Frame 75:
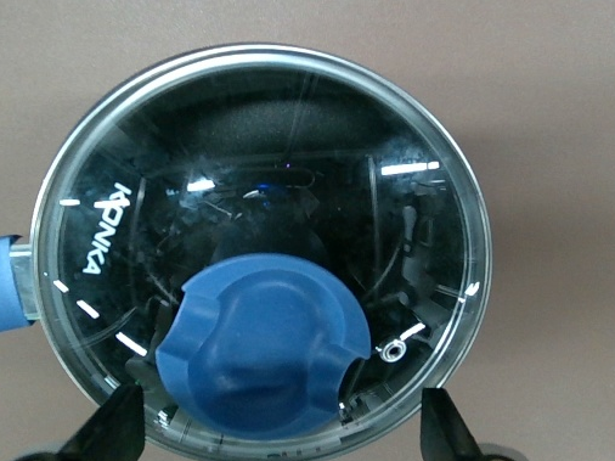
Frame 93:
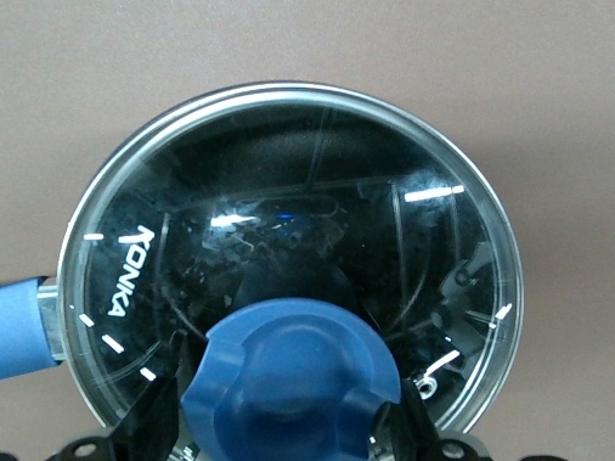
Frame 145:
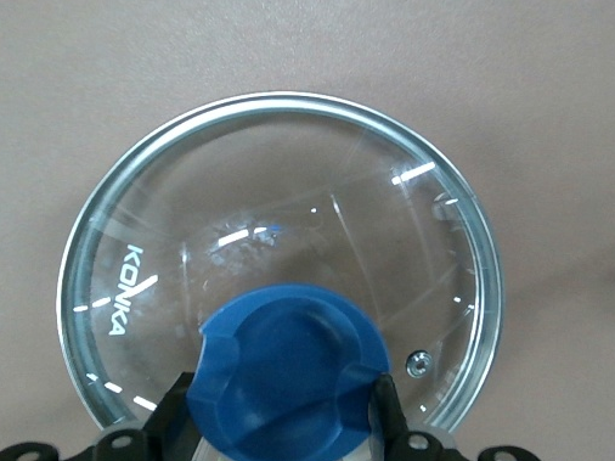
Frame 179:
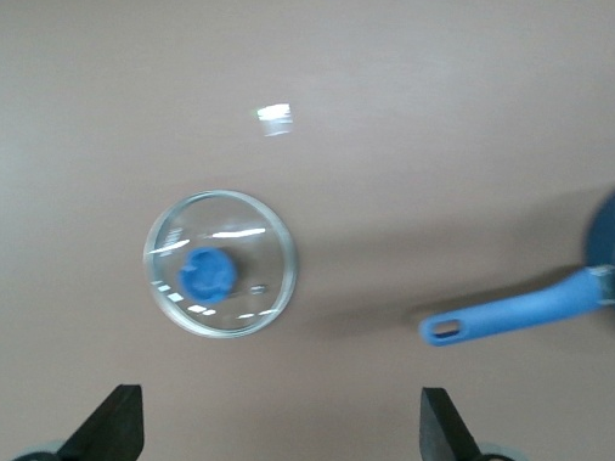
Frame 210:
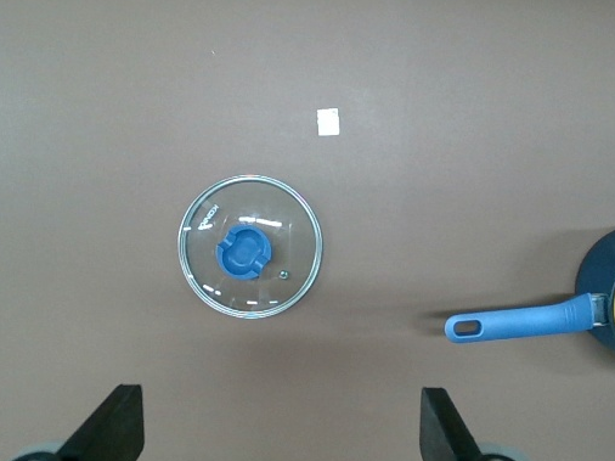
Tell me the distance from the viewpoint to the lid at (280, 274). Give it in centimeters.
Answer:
~56.8 cm
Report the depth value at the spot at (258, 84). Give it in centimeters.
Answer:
~55.2 cm
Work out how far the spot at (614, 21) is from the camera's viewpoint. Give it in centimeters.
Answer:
~52.9 cm
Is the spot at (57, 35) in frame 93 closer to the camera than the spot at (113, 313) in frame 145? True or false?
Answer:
false
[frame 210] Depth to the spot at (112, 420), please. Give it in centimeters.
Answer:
~12.9 cm
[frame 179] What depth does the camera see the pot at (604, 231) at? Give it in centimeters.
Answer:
~44.1 cm
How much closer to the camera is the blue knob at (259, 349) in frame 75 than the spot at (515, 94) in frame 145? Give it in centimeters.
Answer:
5.8 cm
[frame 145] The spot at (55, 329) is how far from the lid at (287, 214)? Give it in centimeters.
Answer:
~12.1 cm
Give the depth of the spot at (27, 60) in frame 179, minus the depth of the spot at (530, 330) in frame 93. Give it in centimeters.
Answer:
25.9 cm
